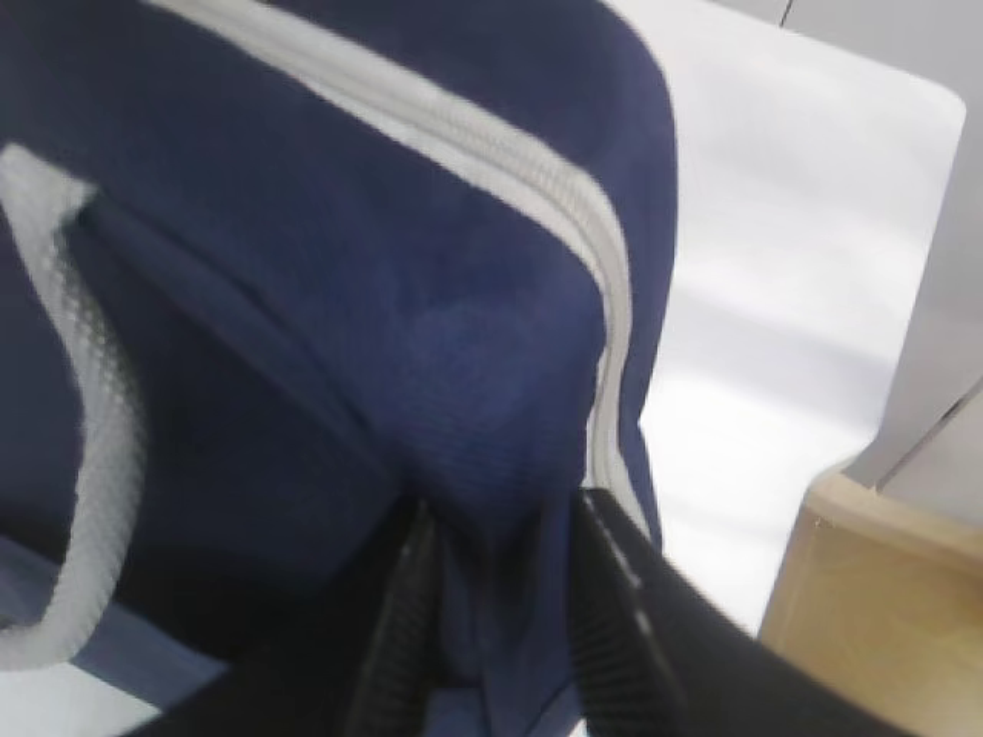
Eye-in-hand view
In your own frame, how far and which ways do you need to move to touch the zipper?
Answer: 0.1 inches to the left; 2.2 inches up; 1.0 inches forward
